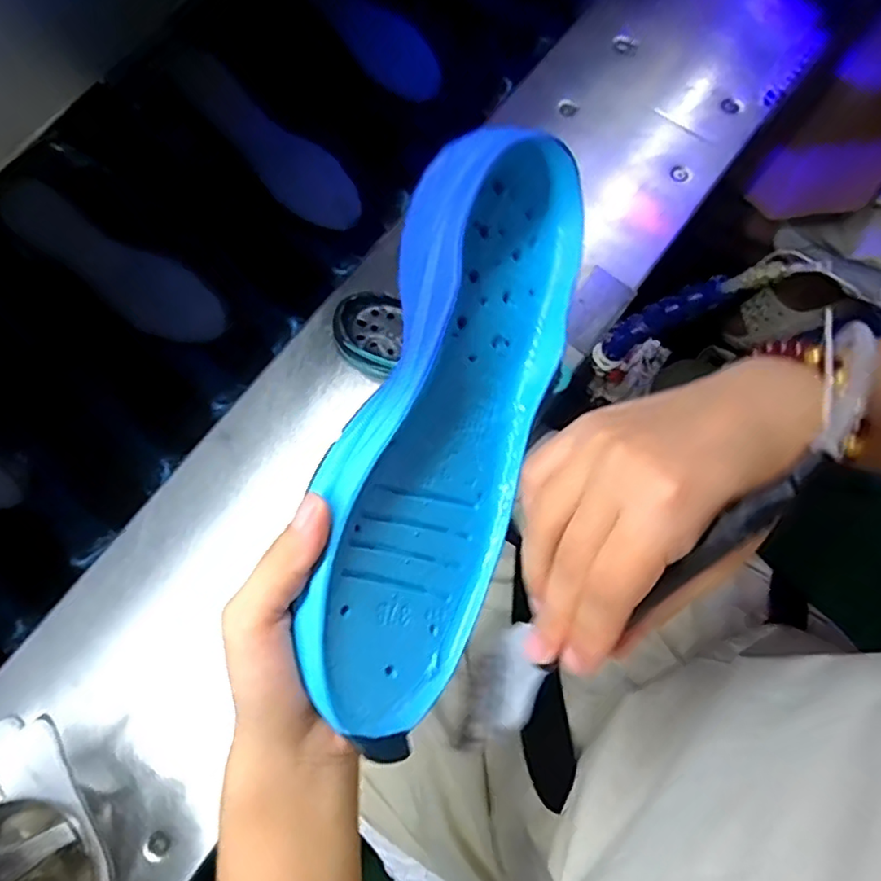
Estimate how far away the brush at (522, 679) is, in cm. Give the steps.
Edges: (454, 744), (818, 450)
Physical size across the view ≈ 16.9 cm
Apparent size = √((818 - 454)² + (744 - 450)²) = 468 px
Focal length ≈ 590 px
Depth = focal length × physical size / apparent size = 590 × 16.9 / 468 = 21.3 cm
